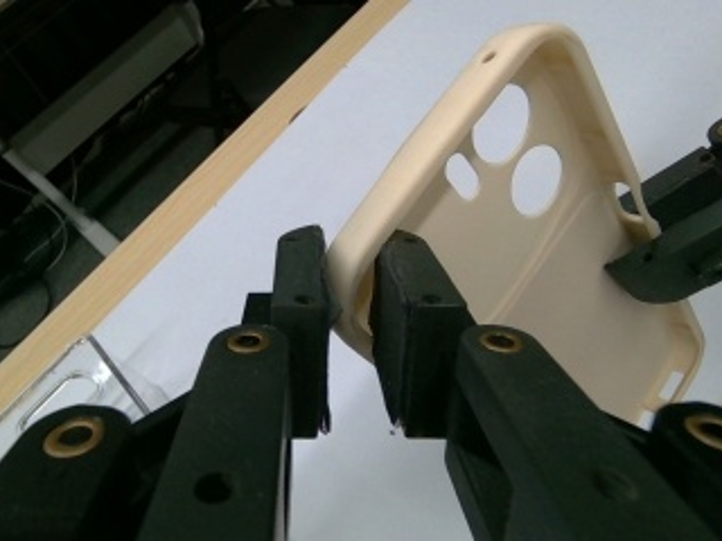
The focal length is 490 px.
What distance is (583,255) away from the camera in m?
0.150

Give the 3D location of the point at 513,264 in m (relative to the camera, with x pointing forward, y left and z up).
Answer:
(0.133, -0.040, 0.001)

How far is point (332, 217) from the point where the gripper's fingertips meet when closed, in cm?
28.2

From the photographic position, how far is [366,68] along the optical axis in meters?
0.498

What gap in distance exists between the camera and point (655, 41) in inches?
15.54

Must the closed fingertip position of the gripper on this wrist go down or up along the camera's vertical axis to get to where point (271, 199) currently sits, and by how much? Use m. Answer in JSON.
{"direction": "up", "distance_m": 0.064}

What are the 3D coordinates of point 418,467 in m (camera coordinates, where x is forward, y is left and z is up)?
(0.260, -0.030, -0.104)

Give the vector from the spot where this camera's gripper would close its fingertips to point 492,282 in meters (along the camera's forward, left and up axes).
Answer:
(0.018, -0.034, -0.001)

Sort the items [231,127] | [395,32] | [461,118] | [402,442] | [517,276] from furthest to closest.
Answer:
[231,127] > [395,32] > [402,442] > [517,276] > [461,118]

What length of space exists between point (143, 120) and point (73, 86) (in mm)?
483

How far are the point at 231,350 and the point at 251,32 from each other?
1.236 m

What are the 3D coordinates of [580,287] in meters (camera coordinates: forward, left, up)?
(0.154, -0.066, -0.005)

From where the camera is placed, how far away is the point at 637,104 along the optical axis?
363 mm

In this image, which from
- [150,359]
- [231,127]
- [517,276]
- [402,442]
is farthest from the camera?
[231,127]

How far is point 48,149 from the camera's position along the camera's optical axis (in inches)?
56.33

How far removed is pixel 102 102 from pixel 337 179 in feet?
4.739

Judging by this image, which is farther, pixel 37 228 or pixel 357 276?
pixel 37 228

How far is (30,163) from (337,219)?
144.5 cm

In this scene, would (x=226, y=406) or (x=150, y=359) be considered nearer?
(x=226, y=406)

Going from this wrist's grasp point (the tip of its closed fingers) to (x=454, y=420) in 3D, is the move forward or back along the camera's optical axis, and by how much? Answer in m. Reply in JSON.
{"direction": "back", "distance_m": 0.031}

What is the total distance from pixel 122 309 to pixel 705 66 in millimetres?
478

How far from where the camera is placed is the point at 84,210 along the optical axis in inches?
65.77

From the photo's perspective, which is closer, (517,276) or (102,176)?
(517,276)

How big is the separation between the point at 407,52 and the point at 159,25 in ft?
4.668

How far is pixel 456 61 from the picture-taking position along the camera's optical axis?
45.7cm

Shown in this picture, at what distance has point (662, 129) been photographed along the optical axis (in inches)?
13.52

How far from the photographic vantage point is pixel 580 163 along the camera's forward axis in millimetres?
134
